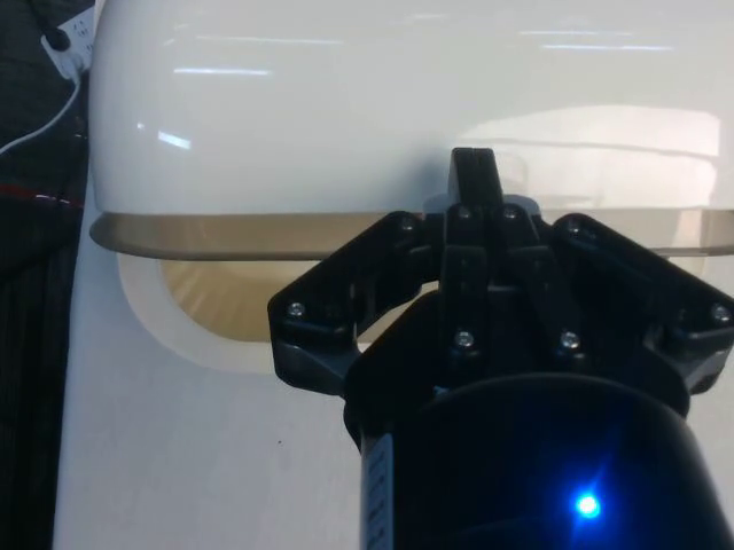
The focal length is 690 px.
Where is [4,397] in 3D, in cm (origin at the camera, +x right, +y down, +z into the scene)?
(-68.0, 20.5, 131.1)

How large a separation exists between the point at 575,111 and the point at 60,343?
1219 millimetres

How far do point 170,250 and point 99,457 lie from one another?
38.3 cm

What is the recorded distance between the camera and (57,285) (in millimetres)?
1261

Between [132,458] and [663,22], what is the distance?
1.701 feet

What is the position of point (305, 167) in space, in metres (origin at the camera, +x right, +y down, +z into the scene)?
(-0.024, -0.046, 0.268)

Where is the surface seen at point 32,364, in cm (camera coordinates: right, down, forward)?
(-62.0, 14.4, 129.6)

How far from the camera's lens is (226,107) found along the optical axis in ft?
0.869

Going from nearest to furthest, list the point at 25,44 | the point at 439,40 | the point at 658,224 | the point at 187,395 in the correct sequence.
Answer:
the point at 439,40 < the point at 658,224 < the point at 187,395 < the point at 25,44

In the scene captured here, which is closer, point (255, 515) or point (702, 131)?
point (702, 131)

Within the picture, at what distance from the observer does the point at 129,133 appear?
0.274 meters

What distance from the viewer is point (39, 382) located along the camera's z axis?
4.282 feet

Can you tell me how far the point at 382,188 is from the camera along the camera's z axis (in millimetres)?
273

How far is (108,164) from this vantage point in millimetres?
282

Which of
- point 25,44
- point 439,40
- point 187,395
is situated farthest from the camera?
point 25,44

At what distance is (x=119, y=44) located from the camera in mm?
275

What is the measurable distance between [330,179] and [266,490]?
1.350 feet

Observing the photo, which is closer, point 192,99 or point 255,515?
point 192,99

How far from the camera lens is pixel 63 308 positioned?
50.05 inches

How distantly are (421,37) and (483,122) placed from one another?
0.039 meters

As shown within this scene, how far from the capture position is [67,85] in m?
1.269

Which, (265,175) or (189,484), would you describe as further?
(189,484)

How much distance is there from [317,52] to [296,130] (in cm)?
2.9
